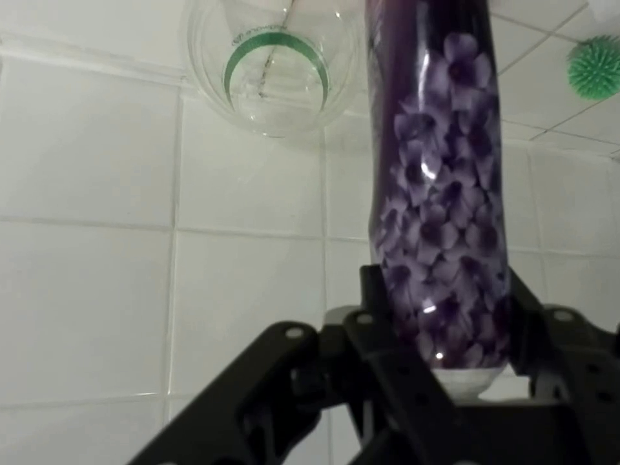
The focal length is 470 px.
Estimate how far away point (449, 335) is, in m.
0.131
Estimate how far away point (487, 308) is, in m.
0.133
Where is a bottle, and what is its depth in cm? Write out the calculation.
Pixel: (438, 221)
Endpoints: (373, 202), (501, 194)
Apparent size = sqrt((501 - 373)^2 + (202 - 194)^2) = 128 px
Real size ≈ 3.8 cm
Distance = focal length * real size / apparent size = 470 * 3.8 / 128 = 14.0 cm
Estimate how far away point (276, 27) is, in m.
0.288
